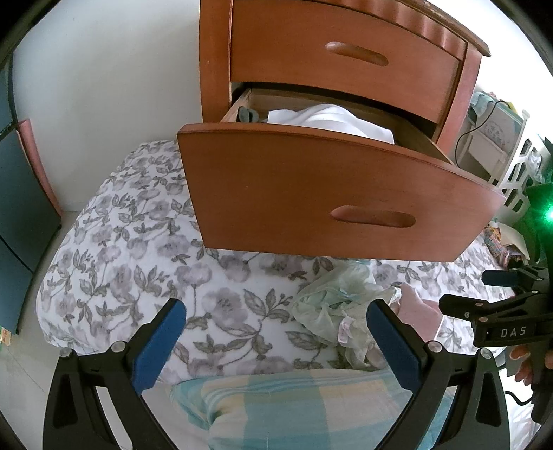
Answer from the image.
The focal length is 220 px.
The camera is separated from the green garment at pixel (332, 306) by 30.5 centimetres.
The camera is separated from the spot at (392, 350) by 7.4 centimetres.
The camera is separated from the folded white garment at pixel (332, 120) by 26.1 centimetres.
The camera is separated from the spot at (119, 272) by 33.7 centimetres.
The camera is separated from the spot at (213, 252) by 39.1 centimetres.
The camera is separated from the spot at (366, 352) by 23.6 centimetres.
